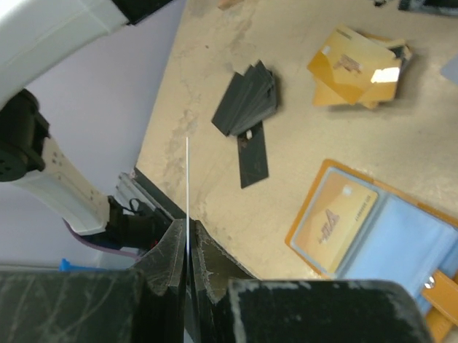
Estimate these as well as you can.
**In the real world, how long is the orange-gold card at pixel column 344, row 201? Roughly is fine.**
about 0.09 meters

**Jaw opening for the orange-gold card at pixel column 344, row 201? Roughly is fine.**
about 0.05 meters

